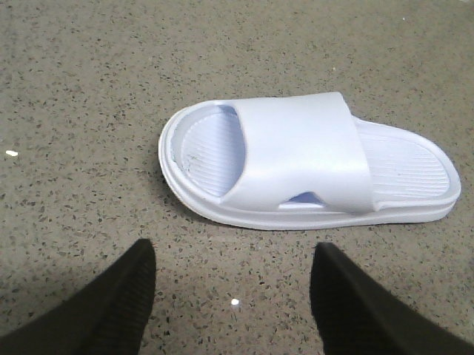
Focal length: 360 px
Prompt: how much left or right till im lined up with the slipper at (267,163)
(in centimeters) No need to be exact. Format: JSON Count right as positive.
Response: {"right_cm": 2}

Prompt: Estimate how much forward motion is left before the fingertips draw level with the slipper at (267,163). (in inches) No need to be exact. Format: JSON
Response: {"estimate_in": 4}

